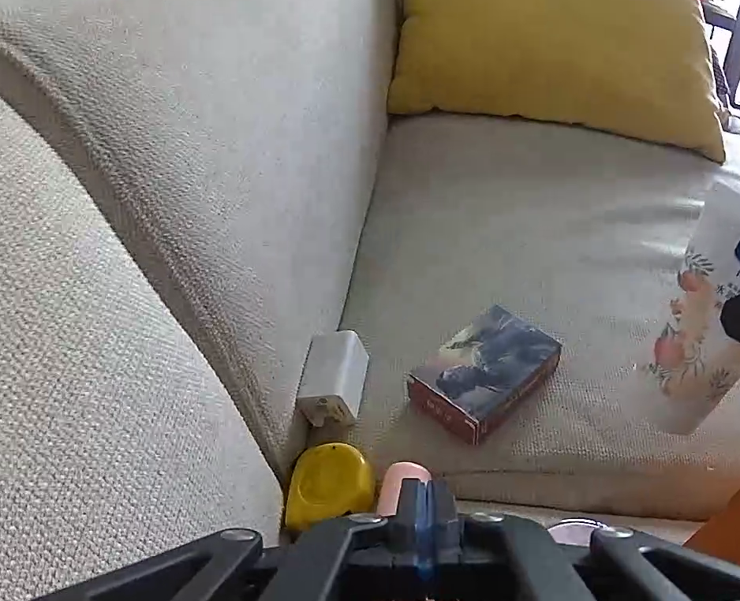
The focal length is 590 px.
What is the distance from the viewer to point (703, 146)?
0.641 m

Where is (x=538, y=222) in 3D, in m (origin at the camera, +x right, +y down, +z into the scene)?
(0.150, -0.073, 0.513)

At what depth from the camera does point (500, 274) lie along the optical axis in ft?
1.525

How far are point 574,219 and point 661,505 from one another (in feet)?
0.929

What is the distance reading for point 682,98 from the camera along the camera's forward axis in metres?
0.640

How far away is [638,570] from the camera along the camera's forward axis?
7.4cm

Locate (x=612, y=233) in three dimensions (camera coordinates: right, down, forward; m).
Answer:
(0.219, -0.064, 0.501)

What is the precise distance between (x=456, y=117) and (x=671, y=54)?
30.3cm

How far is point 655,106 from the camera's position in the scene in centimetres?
64.6

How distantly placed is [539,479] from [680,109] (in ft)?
1.795

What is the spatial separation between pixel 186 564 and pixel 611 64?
0.739 metres

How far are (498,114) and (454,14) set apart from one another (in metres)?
0.150

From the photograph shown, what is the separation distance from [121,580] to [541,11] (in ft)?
2.513

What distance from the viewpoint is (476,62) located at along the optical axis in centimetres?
68.4

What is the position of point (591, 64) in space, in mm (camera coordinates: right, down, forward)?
(267, -302, 656)

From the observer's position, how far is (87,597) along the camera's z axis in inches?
2.70

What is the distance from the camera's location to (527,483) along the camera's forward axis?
34.1 centimetres

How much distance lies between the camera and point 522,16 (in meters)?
0.672
